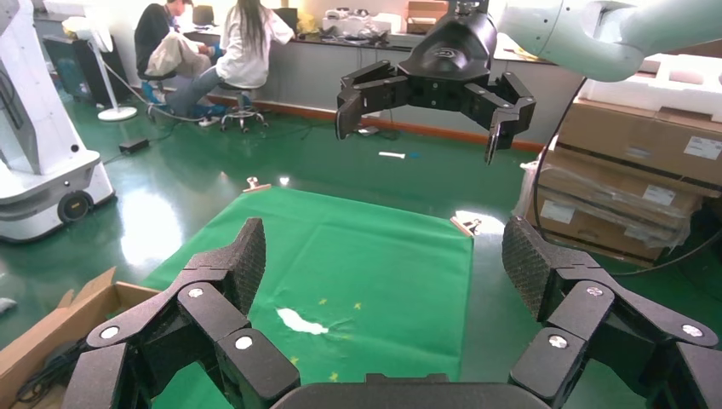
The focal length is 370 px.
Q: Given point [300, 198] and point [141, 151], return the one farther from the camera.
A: Point [141, 151] is farther.
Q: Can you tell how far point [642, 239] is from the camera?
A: 6 feet, roughly.
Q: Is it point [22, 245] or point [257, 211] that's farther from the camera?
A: point [22, 245]
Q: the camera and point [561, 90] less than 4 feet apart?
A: No
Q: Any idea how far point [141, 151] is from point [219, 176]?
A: Roughly 3 feet.
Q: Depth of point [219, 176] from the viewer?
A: Depth: 9 feet.
